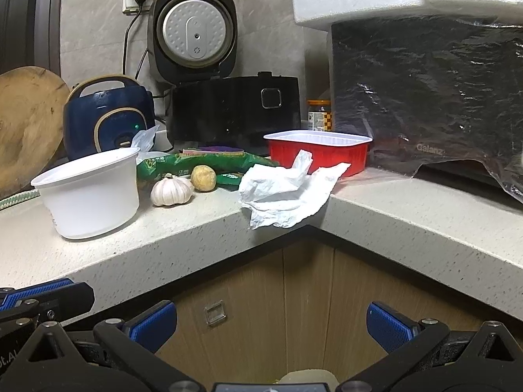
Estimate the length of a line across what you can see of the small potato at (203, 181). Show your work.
True size ≈ 3.8 cm
Edge pixels: (203, 165), (203, 192)
Size in pixels = 192 − 165 = 27 px
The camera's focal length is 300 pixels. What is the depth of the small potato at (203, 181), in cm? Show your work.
Depth = focal length × true size / size in pixels = 300 × 3.8 / 27 = 42.2 cm
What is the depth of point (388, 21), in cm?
32.5
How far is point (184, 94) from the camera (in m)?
0.545
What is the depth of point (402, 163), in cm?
42.9
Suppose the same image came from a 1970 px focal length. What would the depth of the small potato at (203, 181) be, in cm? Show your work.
Depth = focal length × true size / size in pixels = 1970 × 3.8 / 27 = 277.3 cm
